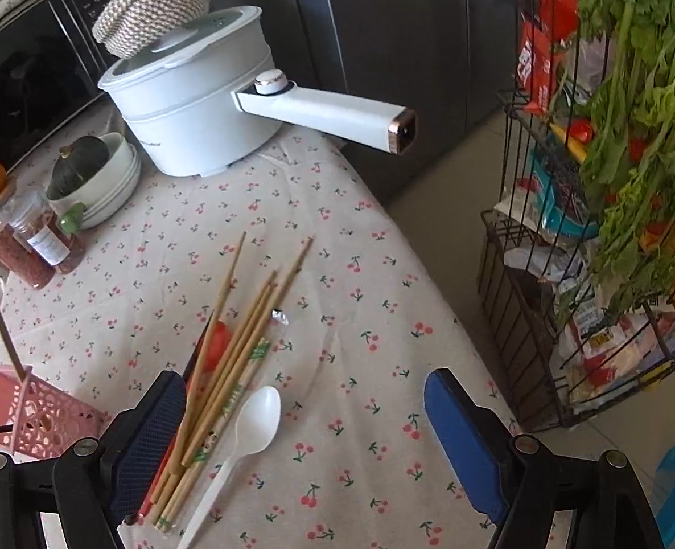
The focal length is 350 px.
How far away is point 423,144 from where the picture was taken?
72.2 cm

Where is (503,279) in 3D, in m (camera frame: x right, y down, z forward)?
(0.219, 0.006, 0.425)

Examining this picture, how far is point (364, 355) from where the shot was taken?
263 millimetres

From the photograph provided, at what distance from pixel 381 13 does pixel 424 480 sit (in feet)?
1.938

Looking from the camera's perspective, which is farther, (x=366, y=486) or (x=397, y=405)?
(x=397, y=405)

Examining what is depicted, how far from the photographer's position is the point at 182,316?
1.031ft

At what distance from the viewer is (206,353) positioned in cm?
27.0

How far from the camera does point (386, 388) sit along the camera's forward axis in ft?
0.803

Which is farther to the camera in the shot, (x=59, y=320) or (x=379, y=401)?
(x=59, y=320)

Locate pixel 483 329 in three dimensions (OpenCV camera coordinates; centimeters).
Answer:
(25.3, 9.3, 56.4)

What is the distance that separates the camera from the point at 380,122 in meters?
0.270

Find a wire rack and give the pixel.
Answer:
[548,367]

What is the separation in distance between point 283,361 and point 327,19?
1.455 ft

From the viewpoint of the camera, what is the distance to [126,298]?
338mm

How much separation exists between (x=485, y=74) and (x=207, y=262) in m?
0.837

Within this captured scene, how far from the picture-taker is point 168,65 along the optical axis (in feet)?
0.921

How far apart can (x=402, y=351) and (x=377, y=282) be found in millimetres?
67

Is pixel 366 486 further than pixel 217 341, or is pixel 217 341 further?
pixel 217 341
